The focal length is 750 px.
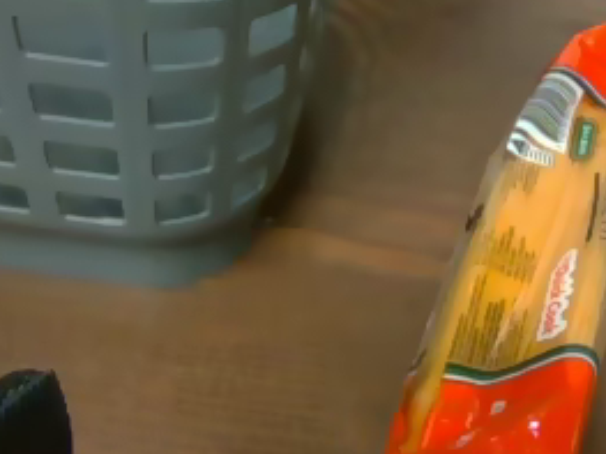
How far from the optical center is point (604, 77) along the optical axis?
0.351 meters

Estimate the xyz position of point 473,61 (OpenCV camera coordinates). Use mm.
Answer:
(107, -105, 458)

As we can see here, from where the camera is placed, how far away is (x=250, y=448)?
26.5cm

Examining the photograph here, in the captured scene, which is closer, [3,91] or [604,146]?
[3,91]

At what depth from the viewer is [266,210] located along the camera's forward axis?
0.348 meters

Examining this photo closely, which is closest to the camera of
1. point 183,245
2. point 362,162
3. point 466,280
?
point 466,280

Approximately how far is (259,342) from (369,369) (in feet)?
0.141

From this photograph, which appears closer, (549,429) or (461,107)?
(549,429)

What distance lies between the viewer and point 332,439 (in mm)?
268

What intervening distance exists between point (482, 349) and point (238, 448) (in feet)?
0.288

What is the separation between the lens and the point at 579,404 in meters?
0.202

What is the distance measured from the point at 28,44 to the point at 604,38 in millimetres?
267

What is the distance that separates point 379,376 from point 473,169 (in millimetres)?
139

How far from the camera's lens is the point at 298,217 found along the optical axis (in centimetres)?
34.7

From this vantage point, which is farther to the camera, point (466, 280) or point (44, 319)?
point (44, 319)

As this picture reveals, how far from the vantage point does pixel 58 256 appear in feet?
0.991

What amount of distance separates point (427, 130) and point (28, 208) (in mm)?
208

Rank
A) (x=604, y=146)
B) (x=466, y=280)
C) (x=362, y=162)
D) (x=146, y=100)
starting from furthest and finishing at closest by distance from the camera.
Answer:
1. (x=362, y=162)
2. (x=604, y=146)
3. (x=466, y=280)
4. (x=146, y=100)

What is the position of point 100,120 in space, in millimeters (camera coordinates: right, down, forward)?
(-59, -33, 242)

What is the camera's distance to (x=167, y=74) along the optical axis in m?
0.224

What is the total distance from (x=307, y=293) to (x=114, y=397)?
0.262 feet

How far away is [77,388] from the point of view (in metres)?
0.281

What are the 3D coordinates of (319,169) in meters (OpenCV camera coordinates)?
(0.009, -0.028, 0.372)
